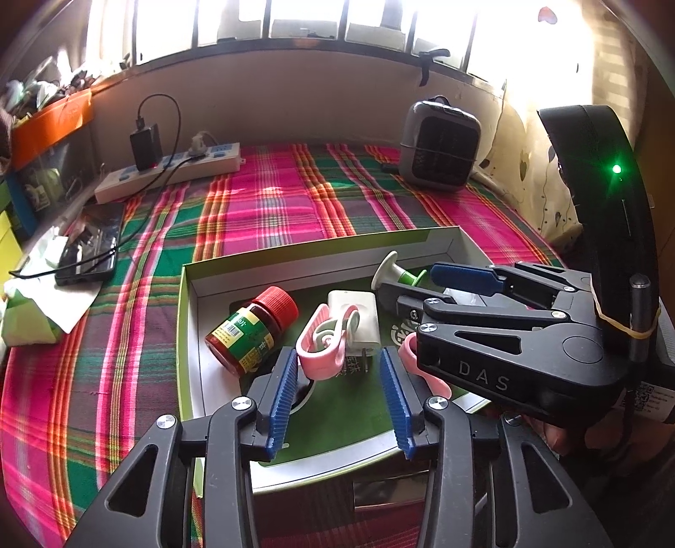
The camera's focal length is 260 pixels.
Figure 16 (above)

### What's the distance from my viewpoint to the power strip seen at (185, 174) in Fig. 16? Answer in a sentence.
By my estimate, the power strip seen at (185, 174) in Fig. 16 is 30.6 centimetres from the camera.

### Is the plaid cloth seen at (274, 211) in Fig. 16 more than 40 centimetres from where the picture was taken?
nope

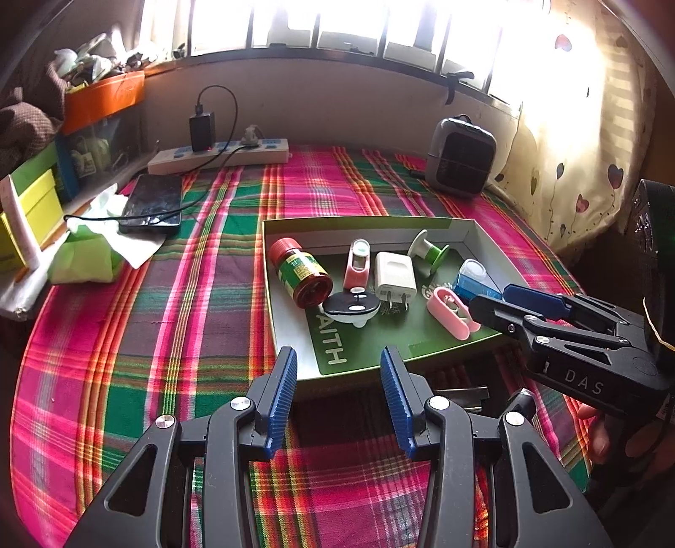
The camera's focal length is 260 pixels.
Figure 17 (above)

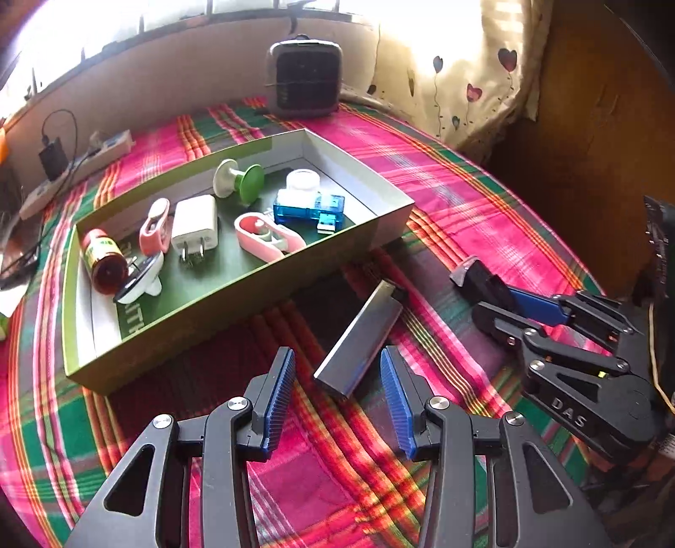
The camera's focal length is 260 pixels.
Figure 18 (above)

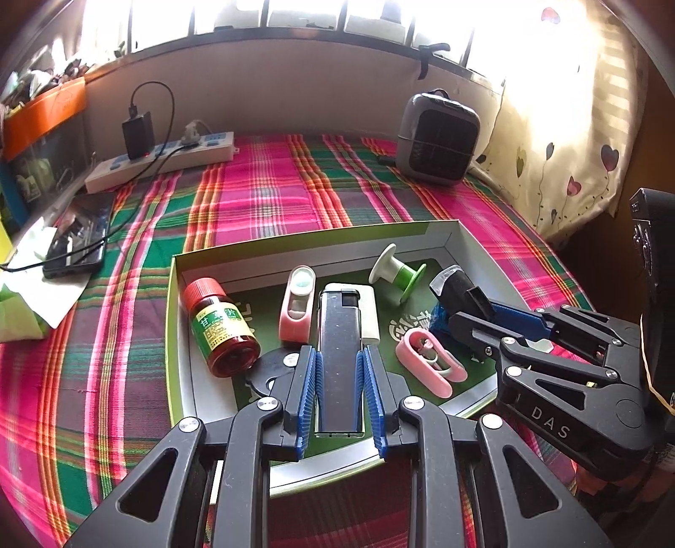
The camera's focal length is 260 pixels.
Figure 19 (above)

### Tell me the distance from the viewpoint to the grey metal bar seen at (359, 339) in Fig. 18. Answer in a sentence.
The z-distance from the camera to the grey metal bar seen at (359, 339) in Fig. 18 is 13.5 centimetres.

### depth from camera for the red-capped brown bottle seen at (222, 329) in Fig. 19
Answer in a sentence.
The distance from the camera to the red-capped brown bottle seen at (222, 329) in Fig. 19 is 12.2 centimetres.

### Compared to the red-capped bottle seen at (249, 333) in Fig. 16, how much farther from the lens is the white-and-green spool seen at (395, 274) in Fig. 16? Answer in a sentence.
With the red-capped bottle seen at (249, 333) in Fig. 16 set to zero depth, the white-and-green spool seen at (395, 274) in Fig. 16 sits at 5.1 centimetres.

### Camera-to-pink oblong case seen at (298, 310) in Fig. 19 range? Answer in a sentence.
The depth of the pink oblong case seen at (298, 310) in Fig. 19 is 15.2 centimetres.

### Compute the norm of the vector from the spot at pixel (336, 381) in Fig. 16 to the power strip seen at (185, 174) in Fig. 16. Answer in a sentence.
The power strip seen at (185, 174) in Fig. 16 lies at a distance from the spot at pixel (336, 381) in Fig. 16 of about 34.7 centimetres.

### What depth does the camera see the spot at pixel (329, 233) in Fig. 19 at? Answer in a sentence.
The range from the camera to the spot at pixel (329, 233) in Fig. 19 is 18.3 centimetres.

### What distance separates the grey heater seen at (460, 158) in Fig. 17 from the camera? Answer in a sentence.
The distance from the camera to the grey heater seen at (460, 158) in Fig. 17 is 35.8 centimetres.

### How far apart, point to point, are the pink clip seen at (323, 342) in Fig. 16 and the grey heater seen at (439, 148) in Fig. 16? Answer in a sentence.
Going straight from the pink clip seen at (323, 342) in Fig. 16 to the grey heater seen at (439, 148) in Fig. 16 covers 32.2 centimetres.

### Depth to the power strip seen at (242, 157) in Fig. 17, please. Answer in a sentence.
Along the camera's viewing axis, the power strip seen at (242, 157) in Fig. 17 is 37.0 centimetres out.

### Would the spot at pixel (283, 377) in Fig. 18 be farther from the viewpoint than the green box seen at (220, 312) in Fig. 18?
nope

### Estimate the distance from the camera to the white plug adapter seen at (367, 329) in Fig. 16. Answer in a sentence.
The white plug adapter seen at (367, 329) in Fig. 16 has a depth from the camera of 15.8 centimetres.

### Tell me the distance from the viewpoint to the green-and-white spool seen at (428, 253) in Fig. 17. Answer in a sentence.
The scene depth at the green-and-white spool seen at (428, 253) in Fig. 17 is 23.4 centimetres.

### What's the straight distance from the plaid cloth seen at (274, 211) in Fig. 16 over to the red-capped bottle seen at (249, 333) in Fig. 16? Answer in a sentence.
The distance of the plaid cloth seen at (274, 211) in Fig. 16 from the red-capped bottle seen at (249, 333) in Fig. 16 is about 16.6 centimetres.

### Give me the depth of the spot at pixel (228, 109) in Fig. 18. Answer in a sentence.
The range from the camera to the spot at pixel (228, 109) in Fig. 18 is 37.2 centimetres.

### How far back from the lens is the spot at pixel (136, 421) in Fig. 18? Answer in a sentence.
The camera sees the spot at pixel (136, 421) in Fig. 18 at a depth of 9.7 centimetres.

